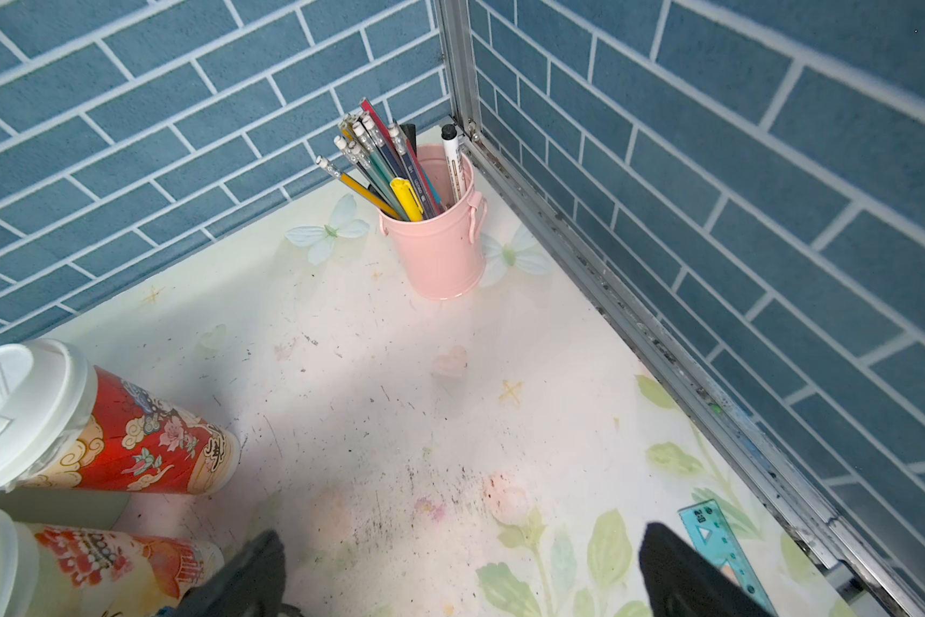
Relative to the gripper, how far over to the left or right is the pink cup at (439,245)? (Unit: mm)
left: 16 millimetres
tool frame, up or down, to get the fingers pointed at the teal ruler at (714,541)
down
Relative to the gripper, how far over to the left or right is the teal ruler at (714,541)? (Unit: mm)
right: 199 millimetres
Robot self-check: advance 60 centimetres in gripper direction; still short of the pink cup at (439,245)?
no
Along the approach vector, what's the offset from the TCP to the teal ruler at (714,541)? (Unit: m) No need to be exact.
about 0.12 metres
